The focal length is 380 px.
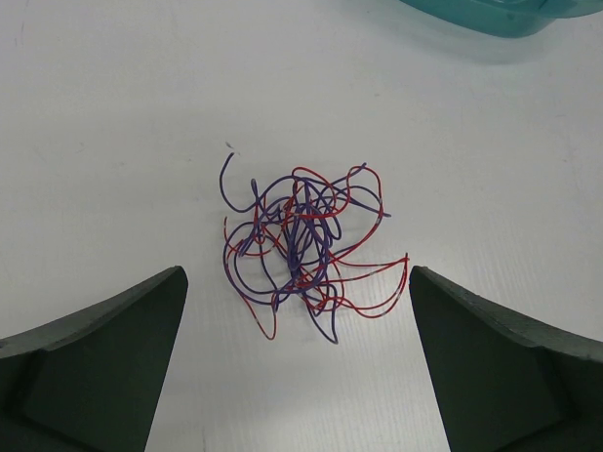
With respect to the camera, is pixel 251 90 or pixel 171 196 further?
pixel 251 90

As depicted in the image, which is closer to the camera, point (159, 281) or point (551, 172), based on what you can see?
point (159, 281)

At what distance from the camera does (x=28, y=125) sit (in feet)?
0.969

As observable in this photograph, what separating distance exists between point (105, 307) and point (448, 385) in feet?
0.327

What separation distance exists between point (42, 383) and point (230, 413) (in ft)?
0.737

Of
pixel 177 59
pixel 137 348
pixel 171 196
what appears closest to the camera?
pixel 137 348

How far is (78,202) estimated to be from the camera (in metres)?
0.287

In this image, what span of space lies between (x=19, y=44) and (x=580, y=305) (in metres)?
0.505

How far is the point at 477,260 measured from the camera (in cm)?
30.9

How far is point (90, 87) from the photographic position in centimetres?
30.7

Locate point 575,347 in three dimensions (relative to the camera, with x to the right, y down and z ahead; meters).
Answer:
(0.053, 0.023, 0.073)

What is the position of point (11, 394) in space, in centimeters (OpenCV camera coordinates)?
(-4.7, 2.7, 6.1)

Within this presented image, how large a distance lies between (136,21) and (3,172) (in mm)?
162

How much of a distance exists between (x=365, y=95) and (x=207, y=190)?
15.7 centimetres

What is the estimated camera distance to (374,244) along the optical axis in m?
0.303

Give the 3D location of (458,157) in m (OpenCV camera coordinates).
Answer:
(0.134, -0.058, 0.327)

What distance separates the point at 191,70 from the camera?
31.9 centimetres

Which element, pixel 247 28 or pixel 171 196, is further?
pixel 247 28

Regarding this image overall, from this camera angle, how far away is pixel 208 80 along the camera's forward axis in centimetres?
31.9

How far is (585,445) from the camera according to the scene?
0.202 feet

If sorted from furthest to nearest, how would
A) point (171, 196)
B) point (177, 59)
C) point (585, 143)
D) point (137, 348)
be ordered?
1. point (585, 143)
2. point (177, 59)
3. point (171, 196)
4. point (137, 348)

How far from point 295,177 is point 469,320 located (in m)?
0.222

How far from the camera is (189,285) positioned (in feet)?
0.925
